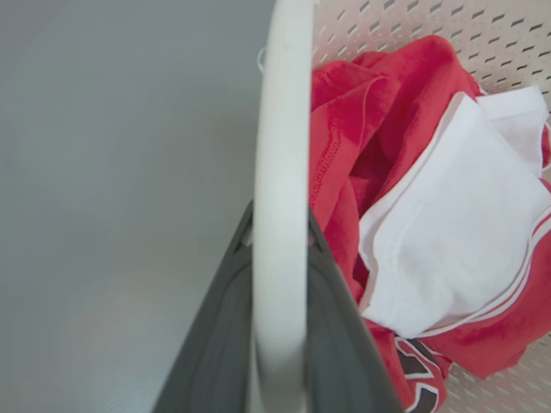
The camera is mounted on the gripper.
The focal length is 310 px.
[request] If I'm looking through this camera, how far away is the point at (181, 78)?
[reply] About 20.2 centimeters
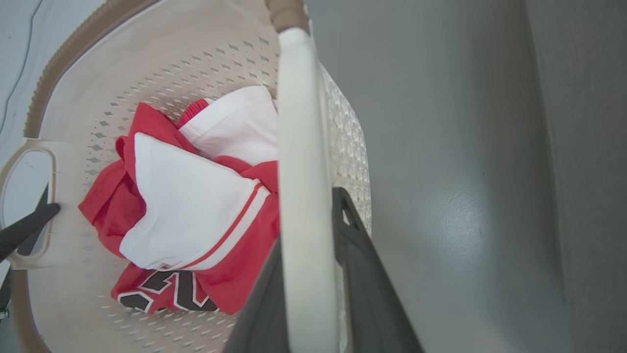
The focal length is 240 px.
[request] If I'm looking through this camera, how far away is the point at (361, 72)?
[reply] About 21.0 centimeters
